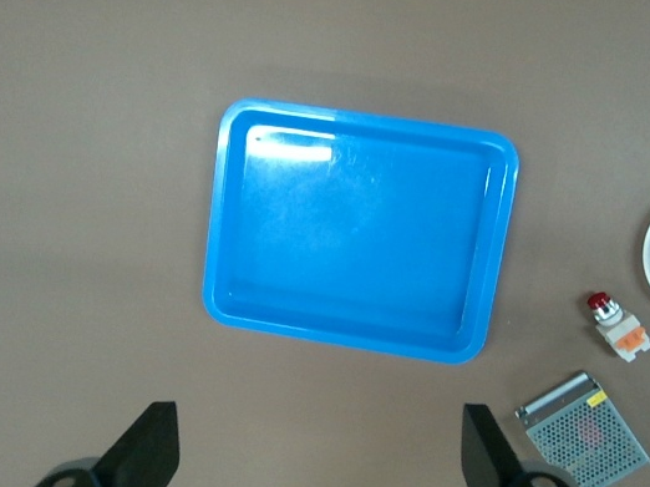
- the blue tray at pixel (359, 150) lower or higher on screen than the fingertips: higher
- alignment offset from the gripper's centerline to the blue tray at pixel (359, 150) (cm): 2 right, 14 up
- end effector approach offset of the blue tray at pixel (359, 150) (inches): 16
